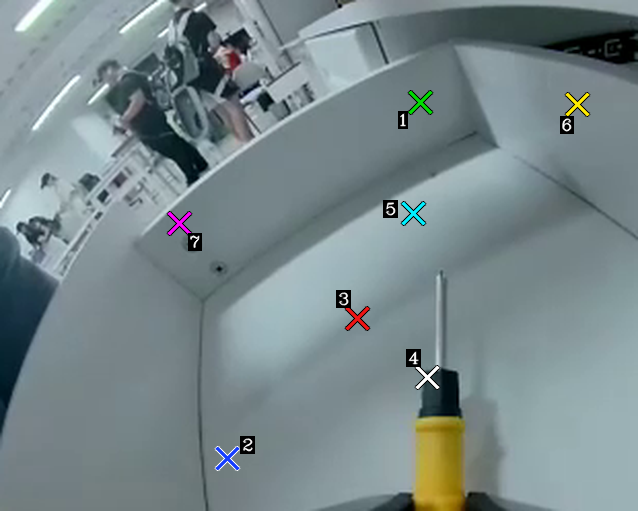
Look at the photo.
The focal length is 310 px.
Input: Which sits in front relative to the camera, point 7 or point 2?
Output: Point 2
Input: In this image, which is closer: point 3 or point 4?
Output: Point 4
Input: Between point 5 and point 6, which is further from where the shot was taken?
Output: Point 5
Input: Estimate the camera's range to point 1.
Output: About 25.1 cm
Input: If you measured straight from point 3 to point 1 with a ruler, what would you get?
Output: About 18.7 cm
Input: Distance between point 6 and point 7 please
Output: About 28.9 cm
